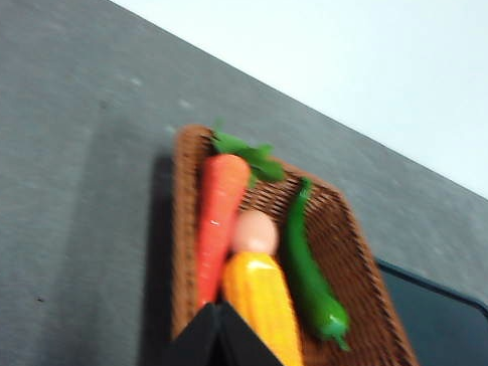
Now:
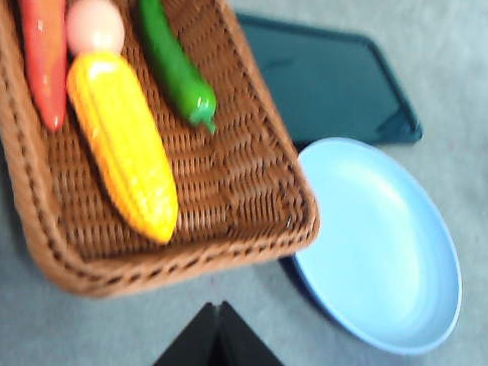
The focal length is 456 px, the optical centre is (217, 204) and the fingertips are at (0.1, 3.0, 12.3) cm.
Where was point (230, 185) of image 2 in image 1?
out of view
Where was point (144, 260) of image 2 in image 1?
out of view
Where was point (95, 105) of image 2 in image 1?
[247, 294]
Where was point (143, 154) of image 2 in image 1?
[284, 348]
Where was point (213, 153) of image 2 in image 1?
out of view
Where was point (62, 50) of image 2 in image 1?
[226, 246]
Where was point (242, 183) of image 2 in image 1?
out of view
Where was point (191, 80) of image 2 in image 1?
[325, 298]
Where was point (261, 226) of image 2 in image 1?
out of view
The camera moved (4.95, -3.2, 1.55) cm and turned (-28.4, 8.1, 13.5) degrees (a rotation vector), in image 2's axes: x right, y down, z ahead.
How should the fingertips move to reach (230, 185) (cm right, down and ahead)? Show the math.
Match in image 1: out of view, so can't triangulate
Depth by eye ≈ 36.2 cm
Right of the camera = (x − centre x) × depth ÷ focal length = (230 − 217) × 36.2 ÷ 456 = 1.0 cm
Down from the camera = (y − centre y) × depth ÷ focal length = (185 − 204) × 36.2 ÷ 456 = -1.5 cm
From the fingertips = (right, down, depth) − fingertips = (1.0, -1.5, 36.2) − (0.1, 3.0, 12.3) = (0.9, -4.5, 23.9) cm
Between the fingers? no
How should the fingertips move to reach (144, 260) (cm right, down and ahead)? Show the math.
Match in image 1: out of view, so can't triangulate
Depth by eye ≈ 25.1 cm
Right of the camera = (x − centre x) × depth ÷ focal length = (144 − 217) × 25.1 ÷ 456 = -4.0 cm
Down from the camera = (y − centre y) × depth ÷ focal length = (260 − 204) × 25.1 ÷ 456 = 3.1 cm
From the fingertips = (right, down, depth) − fingertips = (-4.0, 3.1, 25.1) − (0.1, 3.0, 12.3) = (-4.1, 0.1, 12.8) cm
Between the fingers? no
